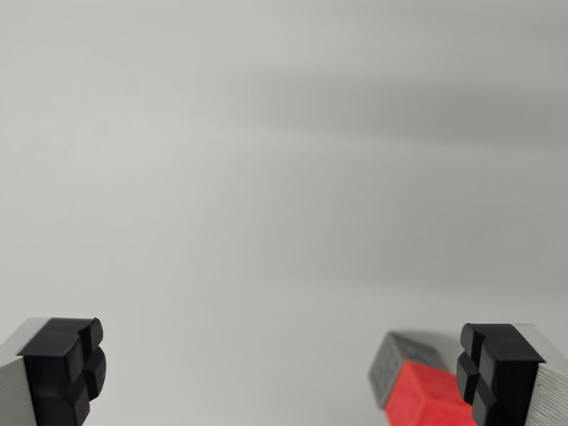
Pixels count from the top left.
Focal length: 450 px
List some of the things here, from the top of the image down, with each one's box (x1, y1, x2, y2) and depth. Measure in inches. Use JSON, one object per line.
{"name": "gray block", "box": [369, 332, 446, 409], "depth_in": 17.0}
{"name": "red block", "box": [385, 361, 476, 426], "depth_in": 14.3}

